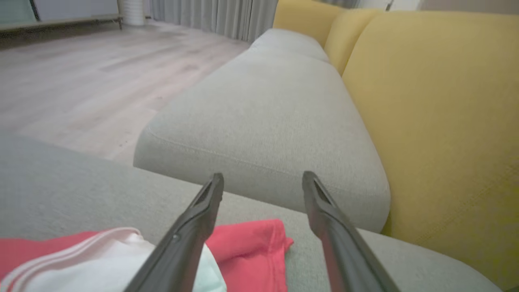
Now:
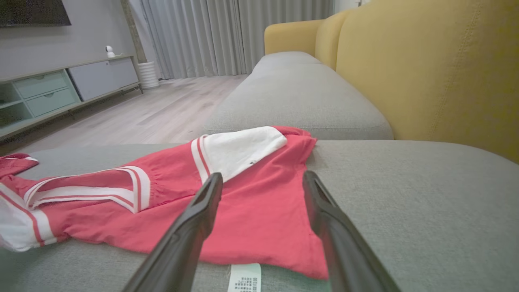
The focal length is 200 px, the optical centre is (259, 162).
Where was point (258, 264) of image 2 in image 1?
out of view
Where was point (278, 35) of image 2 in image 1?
[292, 9]
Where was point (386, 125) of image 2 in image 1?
[387, 195]
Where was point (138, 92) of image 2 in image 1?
[116, 26]
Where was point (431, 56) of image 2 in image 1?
[481, 136]
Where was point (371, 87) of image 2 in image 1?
[378, 123]
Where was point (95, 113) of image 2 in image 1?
[54, 40]
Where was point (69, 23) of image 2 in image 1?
out of view
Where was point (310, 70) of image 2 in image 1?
[315, 71]
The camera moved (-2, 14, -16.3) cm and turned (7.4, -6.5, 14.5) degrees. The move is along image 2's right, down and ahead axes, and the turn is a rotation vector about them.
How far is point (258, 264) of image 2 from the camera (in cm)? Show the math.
Same point in image 1: out of view, so can't triangulate
Estimated depth ≈ 16.7 cm
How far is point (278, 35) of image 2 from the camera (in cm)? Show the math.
Same point in image 1: (292, 9)
Lens distortion: small
Without the rotation = (292, 9) rotated by (-7.4, 6.5, -14.5) degrees = (278, 39)
Shift in y = 39 - 35 = 4 px, too small to triangulate
Estimated depth ≈ 244.5 cm
